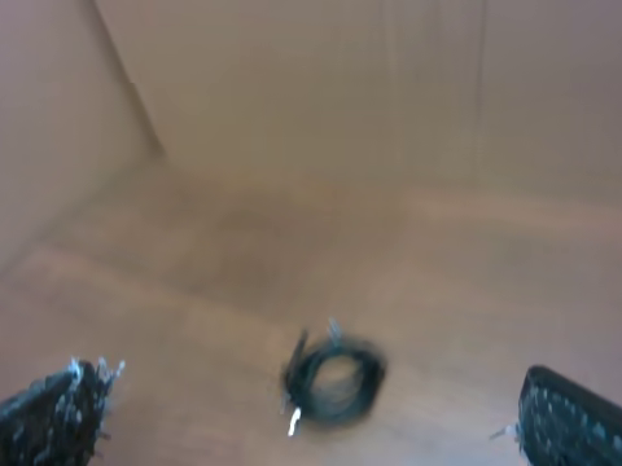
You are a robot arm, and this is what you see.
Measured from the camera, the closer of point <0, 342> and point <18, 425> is point <18, 425>.
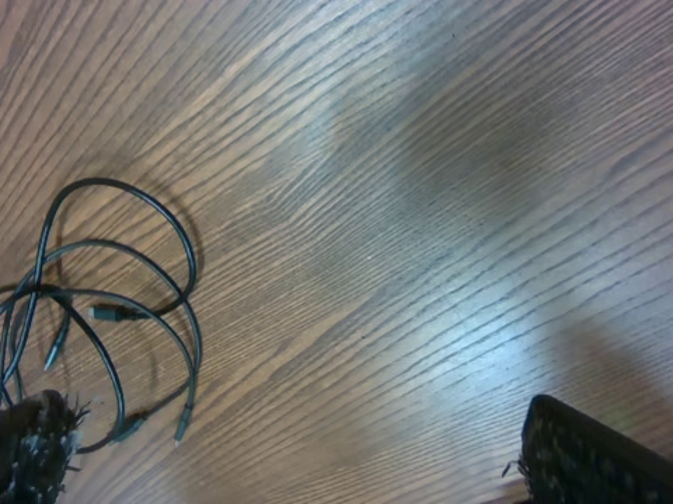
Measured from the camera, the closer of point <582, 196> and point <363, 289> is point <582, 196>.
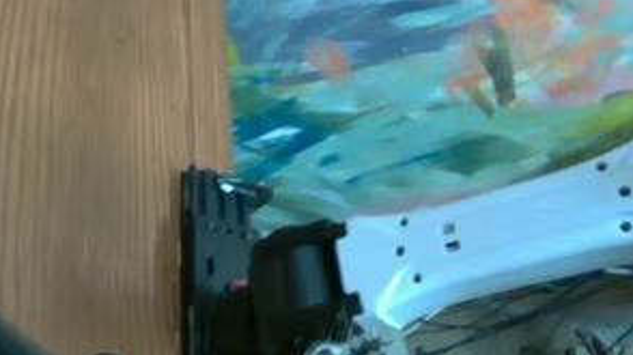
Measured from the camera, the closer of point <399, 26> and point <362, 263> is point <362, 263>.
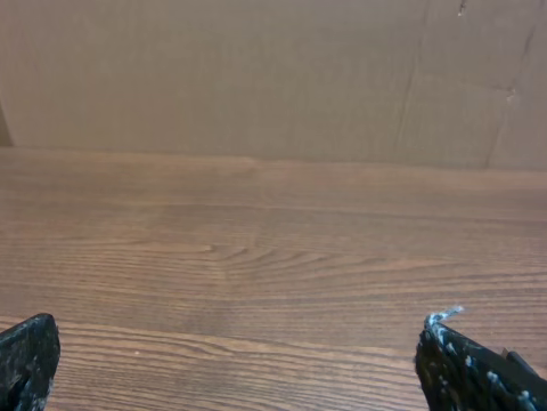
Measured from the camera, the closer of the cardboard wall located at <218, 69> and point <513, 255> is point <513, 255>.
